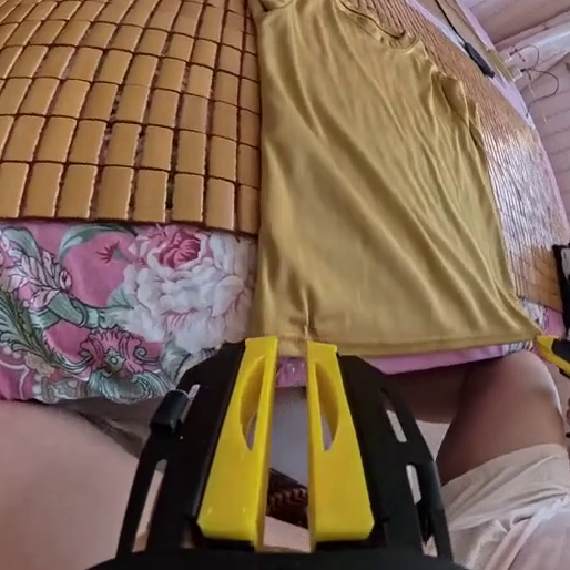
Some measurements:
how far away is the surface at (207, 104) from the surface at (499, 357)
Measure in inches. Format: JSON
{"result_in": 22.8}
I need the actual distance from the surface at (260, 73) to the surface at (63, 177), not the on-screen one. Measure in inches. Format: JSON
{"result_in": 8.1}
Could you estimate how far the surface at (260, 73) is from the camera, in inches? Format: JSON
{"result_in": 10.7}
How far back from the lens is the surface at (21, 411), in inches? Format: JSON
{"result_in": 6.0}
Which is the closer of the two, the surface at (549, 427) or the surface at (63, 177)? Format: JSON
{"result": "surface at (63, 177)"}
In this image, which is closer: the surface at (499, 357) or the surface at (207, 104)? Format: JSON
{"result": "surface at (207, 104)"}
